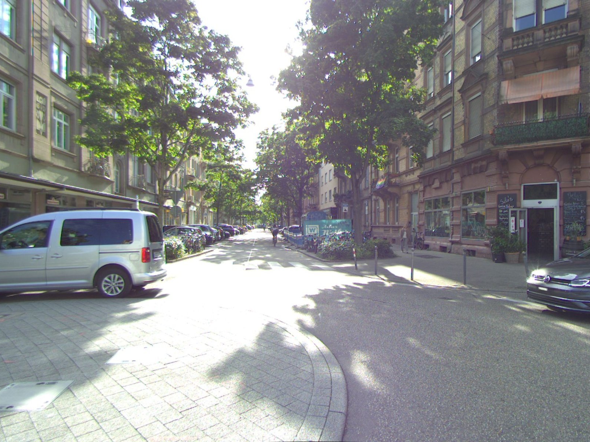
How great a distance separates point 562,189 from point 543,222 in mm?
6097

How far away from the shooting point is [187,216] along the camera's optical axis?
2026 inches

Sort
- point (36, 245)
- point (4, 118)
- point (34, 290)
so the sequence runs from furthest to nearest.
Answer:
point (4, 118) > point (34, 290) > point (36, 245)

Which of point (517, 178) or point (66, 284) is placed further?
point (517, 178)

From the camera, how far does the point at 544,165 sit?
14036 mm

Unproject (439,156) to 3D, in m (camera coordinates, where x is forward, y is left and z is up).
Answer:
(19.94, -8.14, 3.50)

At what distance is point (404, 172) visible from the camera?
2496 cm

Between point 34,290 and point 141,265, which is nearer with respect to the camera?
point 141,265

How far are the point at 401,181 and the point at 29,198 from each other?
822 inches

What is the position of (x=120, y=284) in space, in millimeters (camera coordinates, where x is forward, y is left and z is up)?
(7606, 3519, -1235)

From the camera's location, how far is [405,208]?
81.1 ft

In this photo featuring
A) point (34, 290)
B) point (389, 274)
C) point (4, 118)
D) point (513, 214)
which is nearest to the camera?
point (34, 290)

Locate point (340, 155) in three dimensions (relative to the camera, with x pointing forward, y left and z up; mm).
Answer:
(18204, -2328, 3149)

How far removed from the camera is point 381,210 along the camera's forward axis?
29663 millimetres

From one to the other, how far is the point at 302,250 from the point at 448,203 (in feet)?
28.8

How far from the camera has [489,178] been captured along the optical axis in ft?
50.4

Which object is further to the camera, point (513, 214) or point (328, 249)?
point (328, 249)

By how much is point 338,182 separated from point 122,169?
26.6 m

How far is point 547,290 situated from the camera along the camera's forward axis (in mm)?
6123

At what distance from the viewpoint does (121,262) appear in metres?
7.86

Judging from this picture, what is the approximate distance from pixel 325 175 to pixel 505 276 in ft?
153

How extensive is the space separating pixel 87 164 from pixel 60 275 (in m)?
16.8

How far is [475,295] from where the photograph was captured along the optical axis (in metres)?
7.86
